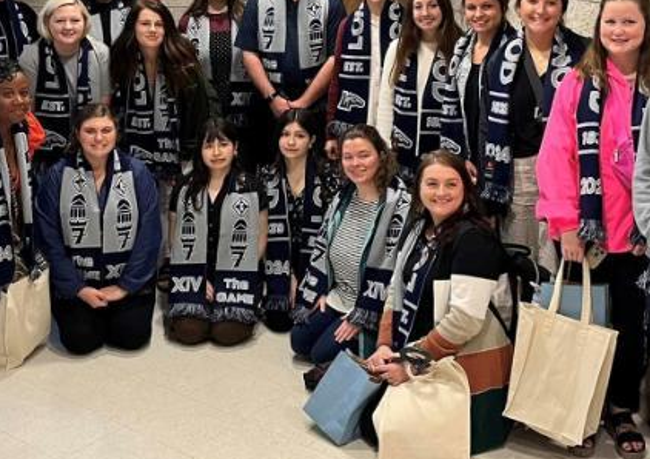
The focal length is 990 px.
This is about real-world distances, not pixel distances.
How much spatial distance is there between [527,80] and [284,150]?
3.69 ft

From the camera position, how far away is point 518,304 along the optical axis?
301 cm

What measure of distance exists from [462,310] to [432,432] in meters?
0.36

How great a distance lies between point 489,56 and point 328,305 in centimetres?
105

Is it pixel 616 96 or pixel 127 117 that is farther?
pixel 127 117

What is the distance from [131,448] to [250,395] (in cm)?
52

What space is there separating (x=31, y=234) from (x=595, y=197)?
2055 millimetres

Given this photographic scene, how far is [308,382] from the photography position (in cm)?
347

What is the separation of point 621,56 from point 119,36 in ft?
7.03

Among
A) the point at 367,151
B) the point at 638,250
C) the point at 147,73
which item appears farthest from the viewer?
the point at 147,73

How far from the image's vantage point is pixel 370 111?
12.9ft

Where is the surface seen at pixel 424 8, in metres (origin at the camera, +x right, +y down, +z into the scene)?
(0.36, -0.80, 3.55)

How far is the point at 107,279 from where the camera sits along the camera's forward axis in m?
3.81

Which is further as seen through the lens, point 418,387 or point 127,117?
point 127,117

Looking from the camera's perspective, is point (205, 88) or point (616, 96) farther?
point (205, 88)

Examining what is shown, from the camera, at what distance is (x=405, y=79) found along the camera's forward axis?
12.1 ft

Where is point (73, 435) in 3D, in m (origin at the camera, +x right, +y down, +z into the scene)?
(-0.80, 0.65, 3.15)

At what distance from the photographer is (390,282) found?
328cm

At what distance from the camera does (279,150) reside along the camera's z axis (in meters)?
4.02

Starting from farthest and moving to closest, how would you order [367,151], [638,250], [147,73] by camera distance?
[147,73] → [367,151] → [638,250]

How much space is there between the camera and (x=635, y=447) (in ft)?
9.96

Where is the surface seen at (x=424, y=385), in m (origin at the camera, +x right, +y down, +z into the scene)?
(0.29, 0.46, 2.90)

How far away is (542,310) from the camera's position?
286 centimetres
